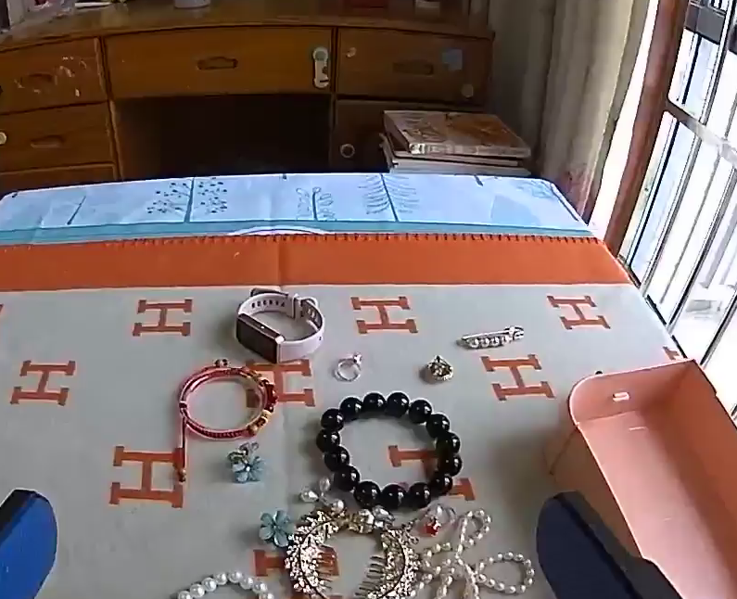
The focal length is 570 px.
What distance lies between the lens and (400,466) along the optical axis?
344 mm

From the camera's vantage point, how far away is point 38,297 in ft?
1.428

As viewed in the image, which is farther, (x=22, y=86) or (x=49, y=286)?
(x=22, y=86)

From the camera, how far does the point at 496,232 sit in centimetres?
57.2

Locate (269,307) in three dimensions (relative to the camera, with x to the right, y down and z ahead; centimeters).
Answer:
(-7.8, 0.6, 44.4)

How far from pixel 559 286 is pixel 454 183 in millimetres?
205

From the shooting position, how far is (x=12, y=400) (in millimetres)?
347

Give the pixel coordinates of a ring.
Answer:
(347,367)

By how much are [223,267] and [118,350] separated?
127 mm

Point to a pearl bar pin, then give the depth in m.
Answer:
(490, 337), 0.440 m

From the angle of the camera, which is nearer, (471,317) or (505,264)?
(471,317)

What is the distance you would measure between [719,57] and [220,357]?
91.7cm

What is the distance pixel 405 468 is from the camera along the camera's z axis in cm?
34.3

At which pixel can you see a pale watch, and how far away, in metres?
(280,321), 0.437 metres

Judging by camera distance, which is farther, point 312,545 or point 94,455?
point 94,455

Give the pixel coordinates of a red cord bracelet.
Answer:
(226,400)

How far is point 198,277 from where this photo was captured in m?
0.472

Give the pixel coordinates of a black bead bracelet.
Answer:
(388, 451)

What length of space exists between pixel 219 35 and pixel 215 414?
980 millimetres

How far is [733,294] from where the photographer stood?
0.788 metres

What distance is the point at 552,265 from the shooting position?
1.755 feet

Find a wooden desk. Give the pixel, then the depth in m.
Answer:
(229, 78), 1.140 m

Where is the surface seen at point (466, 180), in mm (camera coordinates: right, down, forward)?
(118, -141, 663)
